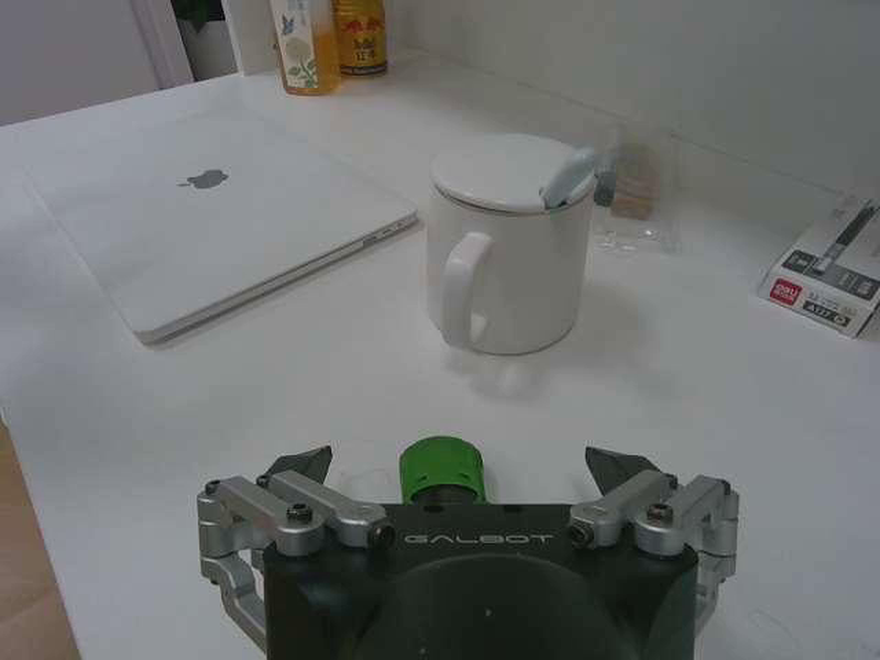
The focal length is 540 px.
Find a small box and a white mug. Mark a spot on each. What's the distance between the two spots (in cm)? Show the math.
Small box: at (827, 275), depth ~ 32.4 cm
White mug: at (505, 255), depth ~ 26.2 cm
Gap across the image ~ 20.5 cm
Depth gap = 32.4 - 26.2 = 6.2 cm
Distance = sqrt(gap across the image**2 + depth gap**2) = sqrt(20.5**2 + 6.2**2) = 21.4 cm
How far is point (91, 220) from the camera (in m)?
0.406
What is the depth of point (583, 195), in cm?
26.1
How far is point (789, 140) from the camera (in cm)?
45.1
